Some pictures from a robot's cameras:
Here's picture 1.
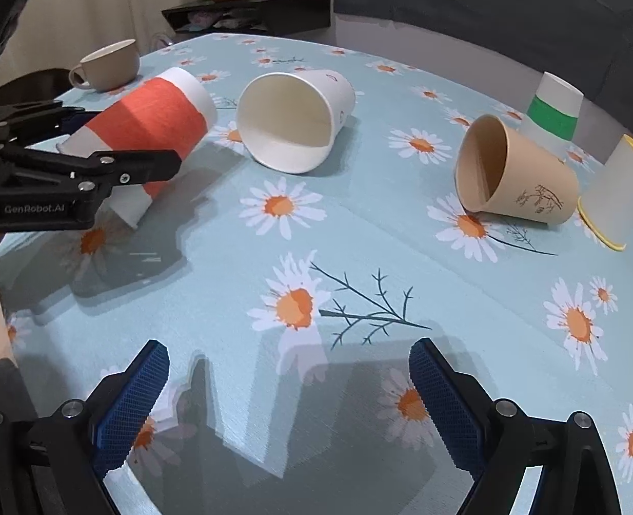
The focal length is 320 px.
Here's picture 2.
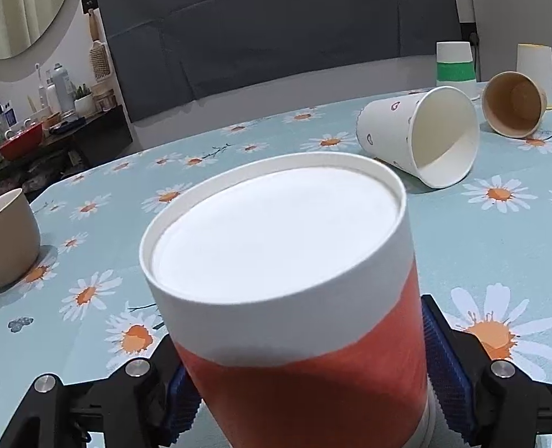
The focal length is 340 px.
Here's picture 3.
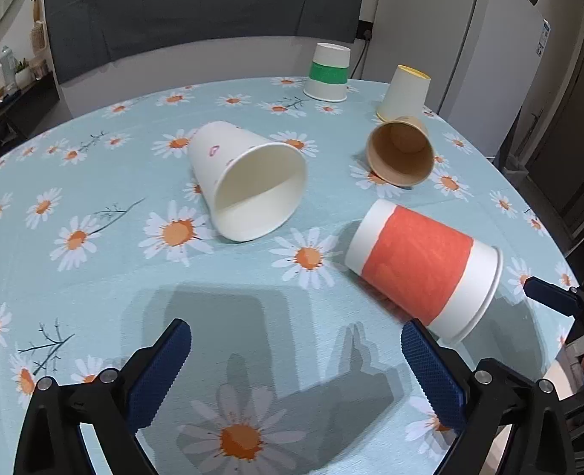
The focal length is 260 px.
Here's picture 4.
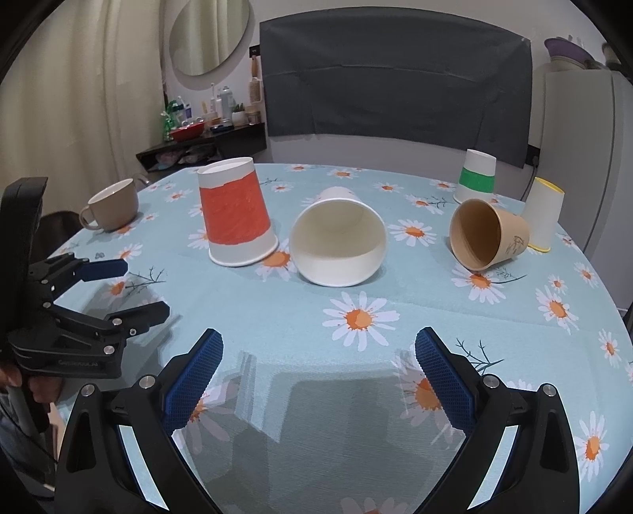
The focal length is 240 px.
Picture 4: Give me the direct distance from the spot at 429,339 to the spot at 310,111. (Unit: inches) 41.2 inches or so.
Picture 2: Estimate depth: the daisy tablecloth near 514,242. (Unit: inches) The daisy tablecloth near 514,242 sits about 6.3 inches away.
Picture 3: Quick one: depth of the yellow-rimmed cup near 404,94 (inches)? About 12.5 inches from the camera.
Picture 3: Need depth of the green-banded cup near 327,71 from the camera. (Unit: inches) 13.5 inches.
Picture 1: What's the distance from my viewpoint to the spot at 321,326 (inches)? Looks like 5.9 inches.
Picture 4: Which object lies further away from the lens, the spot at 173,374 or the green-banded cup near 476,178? The green-banded cup near 476,178 is deeper.
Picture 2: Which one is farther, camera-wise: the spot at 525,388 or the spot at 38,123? The spot at 38,123 is more distant.
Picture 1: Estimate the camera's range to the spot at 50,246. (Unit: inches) 6.8 inches or so.
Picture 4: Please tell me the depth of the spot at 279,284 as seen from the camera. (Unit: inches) Depth: 8.1 inches.
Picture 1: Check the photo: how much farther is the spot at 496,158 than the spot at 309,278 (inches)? Looks like 1.7 inches.
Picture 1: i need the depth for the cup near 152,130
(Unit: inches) The depth is 5.8 inches.
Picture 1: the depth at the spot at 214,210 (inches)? The depth is 7.8 inches.
